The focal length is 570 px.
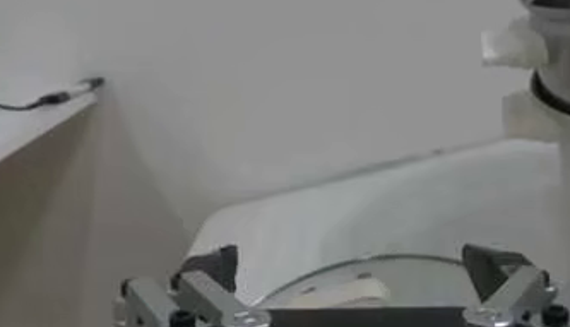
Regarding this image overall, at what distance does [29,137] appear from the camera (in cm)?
63.3

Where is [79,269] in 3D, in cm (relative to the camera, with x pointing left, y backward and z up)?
(31.7, -90.6, -16.3)

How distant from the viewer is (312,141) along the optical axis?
0.769 meters

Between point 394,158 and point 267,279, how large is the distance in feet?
0.885

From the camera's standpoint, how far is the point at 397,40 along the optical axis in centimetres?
70.1

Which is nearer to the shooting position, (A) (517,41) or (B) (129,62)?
(A) (517,41)

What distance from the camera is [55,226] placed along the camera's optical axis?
0.882 meters

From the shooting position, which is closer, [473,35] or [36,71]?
[473,35]

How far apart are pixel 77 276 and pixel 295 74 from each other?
477mm

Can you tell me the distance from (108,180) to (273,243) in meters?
0.306

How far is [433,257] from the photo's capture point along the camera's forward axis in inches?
20.72

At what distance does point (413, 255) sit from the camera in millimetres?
538

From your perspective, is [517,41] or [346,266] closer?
[517,41]

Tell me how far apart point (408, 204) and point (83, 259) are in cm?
52.7

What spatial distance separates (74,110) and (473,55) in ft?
1.657

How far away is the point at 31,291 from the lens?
3.066 ft

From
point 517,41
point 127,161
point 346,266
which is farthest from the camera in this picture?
point 127,161

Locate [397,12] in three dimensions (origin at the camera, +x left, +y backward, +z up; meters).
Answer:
(-0.142, -0.688, 0.188)

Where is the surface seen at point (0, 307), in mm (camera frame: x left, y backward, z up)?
(459, -955, -231)

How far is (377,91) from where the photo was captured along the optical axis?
2.397ft

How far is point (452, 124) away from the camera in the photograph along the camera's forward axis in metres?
0.733

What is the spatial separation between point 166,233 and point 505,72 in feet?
1.740

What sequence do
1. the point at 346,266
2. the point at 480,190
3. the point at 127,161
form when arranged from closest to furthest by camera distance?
the point at 346,266 → the point at 480,190 → the point at 127,161
